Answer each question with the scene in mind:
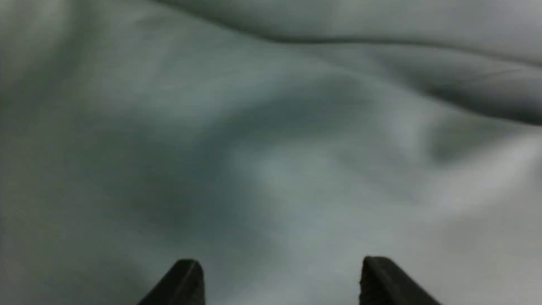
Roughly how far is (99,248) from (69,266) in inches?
0.44

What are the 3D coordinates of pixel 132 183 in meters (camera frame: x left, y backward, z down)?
(0.048, -0.175, 0.011)

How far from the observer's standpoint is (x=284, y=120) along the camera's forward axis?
0.589ft

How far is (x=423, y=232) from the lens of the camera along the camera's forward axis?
186mm

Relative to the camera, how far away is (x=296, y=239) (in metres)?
0.179

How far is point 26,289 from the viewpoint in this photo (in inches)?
6.63

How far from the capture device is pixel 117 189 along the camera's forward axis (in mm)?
173

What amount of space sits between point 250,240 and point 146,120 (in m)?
0.055

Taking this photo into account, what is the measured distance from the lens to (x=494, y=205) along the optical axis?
0.190 m

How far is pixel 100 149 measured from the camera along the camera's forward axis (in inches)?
6.84

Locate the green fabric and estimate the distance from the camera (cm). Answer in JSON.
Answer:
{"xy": [255, 120], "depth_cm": 17.9}

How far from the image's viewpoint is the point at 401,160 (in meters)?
0.184

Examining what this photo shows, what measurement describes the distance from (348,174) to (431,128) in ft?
0.116

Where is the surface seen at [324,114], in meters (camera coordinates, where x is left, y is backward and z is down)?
(-0.019, -0.181, -0.014)
